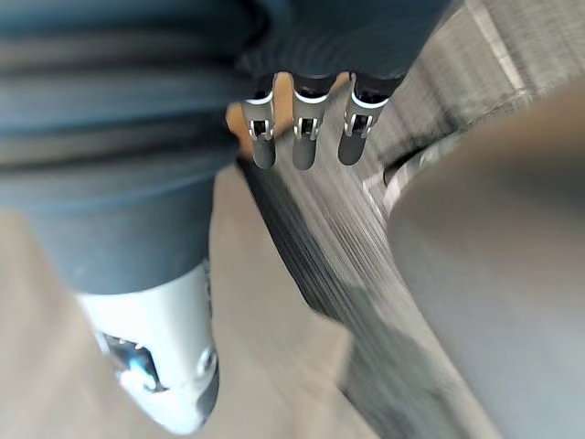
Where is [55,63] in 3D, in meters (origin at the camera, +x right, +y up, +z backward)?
(-0.035, 0.025, -0.041)

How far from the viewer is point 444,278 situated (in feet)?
0.363

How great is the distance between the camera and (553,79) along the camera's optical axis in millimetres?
478

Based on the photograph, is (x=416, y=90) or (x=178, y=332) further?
(x=416, y=90)

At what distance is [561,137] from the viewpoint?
79 mm

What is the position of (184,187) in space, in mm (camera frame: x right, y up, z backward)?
(-24, 10, -66)

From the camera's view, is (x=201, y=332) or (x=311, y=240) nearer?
(x=201, y=332)

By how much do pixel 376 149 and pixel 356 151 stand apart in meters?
0.489

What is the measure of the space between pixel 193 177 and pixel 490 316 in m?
0.106

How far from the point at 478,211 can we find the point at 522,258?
0.065 feet

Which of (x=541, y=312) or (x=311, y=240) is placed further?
(x=311, y=240)

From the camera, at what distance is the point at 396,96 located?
1.878 ft

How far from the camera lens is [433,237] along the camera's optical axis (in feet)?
0.370

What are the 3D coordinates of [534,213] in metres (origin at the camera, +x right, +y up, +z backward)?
(0.076, 0.005, -0.084)

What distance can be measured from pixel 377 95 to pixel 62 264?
11.7cm

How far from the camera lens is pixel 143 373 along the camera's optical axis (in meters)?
0.110

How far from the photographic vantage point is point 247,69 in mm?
61

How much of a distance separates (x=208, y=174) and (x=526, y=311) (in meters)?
0.103

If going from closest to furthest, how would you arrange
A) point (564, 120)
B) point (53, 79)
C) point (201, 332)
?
point (53, 79), point (564, 120), point (201, 332)

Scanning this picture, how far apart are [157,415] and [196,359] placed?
4.2 cm

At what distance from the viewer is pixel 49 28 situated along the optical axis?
3.9 cm

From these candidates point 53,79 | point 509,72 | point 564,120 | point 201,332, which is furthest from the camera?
point 509,72

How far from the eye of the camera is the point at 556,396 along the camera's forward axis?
0.081m
